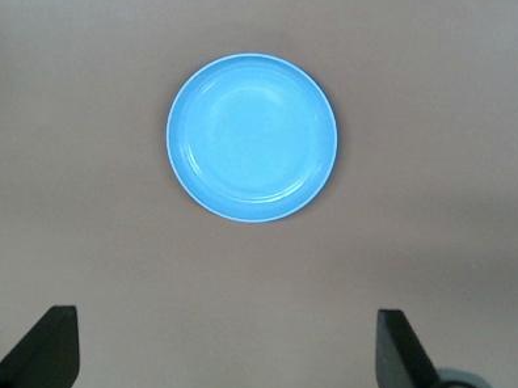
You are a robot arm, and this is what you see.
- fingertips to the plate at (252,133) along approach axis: 45 cm.
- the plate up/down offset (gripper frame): Up by 1 cm.
